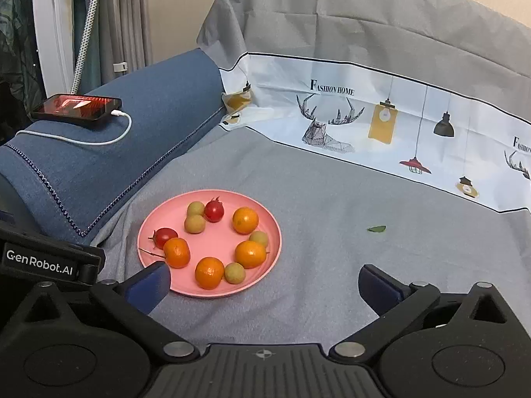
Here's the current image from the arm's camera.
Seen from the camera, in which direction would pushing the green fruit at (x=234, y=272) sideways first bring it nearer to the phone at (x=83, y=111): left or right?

Left

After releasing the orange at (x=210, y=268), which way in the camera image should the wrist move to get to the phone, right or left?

Left

